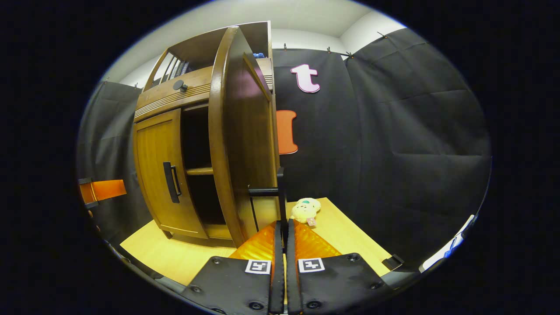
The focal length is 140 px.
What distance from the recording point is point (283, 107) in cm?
102.6

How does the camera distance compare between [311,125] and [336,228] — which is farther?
[311,125]

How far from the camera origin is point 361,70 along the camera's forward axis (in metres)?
0.816

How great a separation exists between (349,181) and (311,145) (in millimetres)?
485

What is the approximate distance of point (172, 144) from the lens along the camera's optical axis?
367mm

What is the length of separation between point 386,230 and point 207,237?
3.599 feet

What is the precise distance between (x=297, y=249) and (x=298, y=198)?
43.92 inches

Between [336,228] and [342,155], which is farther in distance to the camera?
[342,155]

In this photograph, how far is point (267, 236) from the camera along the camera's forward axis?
98 millimetres

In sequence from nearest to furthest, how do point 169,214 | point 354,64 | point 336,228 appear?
point 169,214 → point 336,228 → point 354,64

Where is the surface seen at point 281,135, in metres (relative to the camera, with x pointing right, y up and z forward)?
(0.001, 0.218, 1.065)

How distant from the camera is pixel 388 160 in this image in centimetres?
74.7

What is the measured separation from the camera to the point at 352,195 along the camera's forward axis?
1.093 meters

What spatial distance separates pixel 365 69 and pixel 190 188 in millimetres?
1467

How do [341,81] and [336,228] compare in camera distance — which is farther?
[341,81]

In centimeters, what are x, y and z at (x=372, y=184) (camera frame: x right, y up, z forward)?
(70.3, -21.1, 90.4)

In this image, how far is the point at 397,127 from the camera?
0.636m

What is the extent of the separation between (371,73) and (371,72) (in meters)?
0.011

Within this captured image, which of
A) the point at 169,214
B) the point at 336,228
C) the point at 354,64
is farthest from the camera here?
the point at 354,64

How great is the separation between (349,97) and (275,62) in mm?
729

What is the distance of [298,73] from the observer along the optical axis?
97.6cm

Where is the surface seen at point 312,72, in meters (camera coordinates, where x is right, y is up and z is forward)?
(0.276, 0.874, 0.974)

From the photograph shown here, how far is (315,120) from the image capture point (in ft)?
3.433
